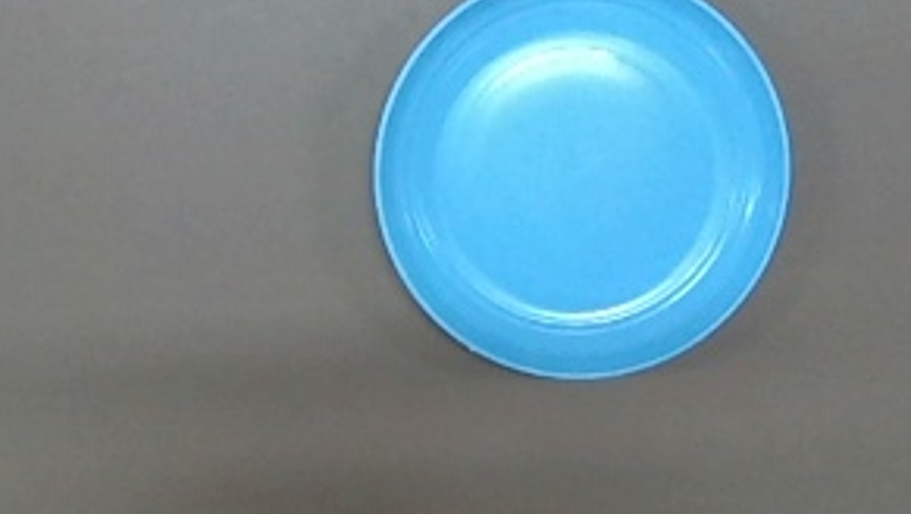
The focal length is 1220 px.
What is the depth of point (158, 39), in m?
0.59
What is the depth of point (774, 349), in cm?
60.8
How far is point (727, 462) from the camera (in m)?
0.61
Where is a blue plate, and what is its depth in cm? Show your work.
Location: (586, 145)
Edges: (377, 172), (787, 172)
Apparent span = 787 - 377 = 410 px
Physical span ≈ 19.5 cm
Distance = focal length * physical span / apparent span = 1220 * 19.5 / 410 = 58.0 cm
